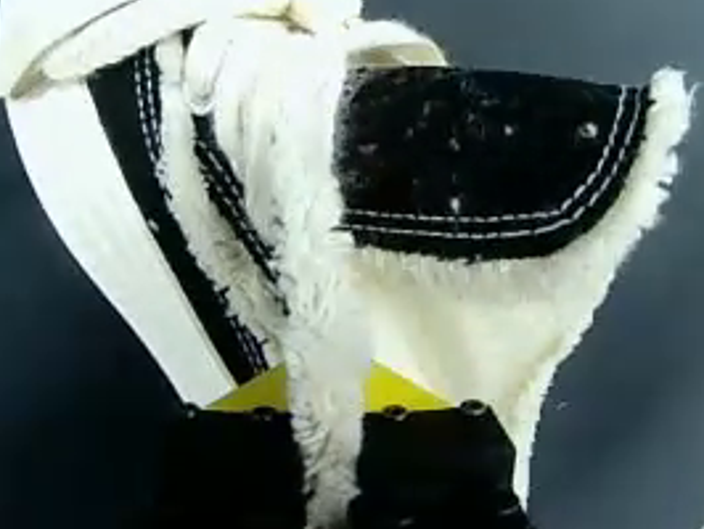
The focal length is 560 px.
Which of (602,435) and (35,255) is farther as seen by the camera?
(602,435)

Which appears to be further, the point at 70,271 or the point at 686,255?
the point at 686,255

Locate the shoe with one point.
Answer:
[279, 88]

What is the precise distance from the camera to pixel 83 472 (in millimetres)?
201

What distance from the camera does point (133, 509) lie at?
20.4 centimetres

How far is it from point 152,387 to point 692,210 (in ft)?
1.133

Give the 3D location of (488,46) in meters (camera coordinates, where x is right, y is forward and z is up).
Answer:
(0.081, 0.302, 0.125)

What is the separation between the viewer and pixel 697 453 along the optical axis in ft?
0.984

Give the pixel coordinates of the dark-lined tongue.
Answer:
[488, 154]

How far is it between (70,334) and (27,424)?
4.4 centimetres

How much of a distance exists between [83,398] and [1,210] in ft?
0.284

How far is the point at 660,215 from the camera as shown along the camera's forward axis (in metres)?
0.322

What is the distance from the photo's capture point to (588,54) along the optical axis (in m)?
0.331

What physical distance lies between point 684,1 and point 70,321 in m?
0.517

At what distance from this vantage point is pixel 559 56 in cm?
32.0

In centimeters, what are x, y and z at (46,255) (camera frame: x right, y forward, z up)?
(-12.7, 21.0, -0.1)

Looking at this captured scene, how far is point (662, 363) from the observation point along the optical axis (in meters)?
0.301

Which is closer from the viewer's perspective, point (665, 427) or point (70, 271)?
point (70, 271)

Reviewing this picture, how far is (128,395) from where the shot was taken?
0.212m
